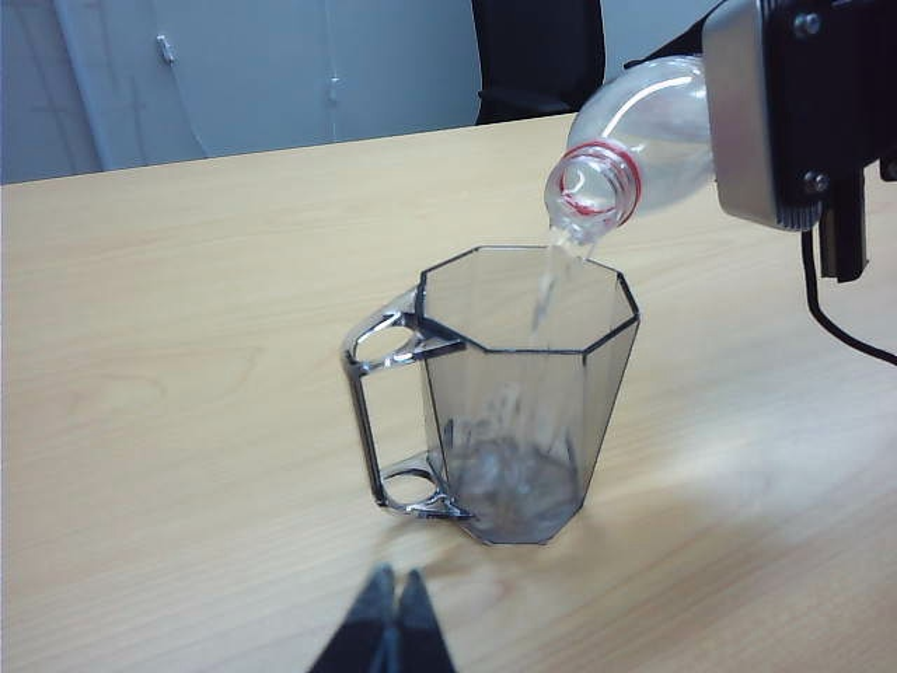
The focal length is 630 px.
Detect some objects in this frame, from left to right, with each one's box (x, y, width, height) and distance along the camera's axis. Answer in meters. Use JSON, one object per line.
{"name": "transparent gray plastic pitcher", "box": [342, 247, 297, 296], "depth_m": 0.219}
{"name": "black office chair", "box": [472, 0, 133, 123], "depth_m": 1.636}

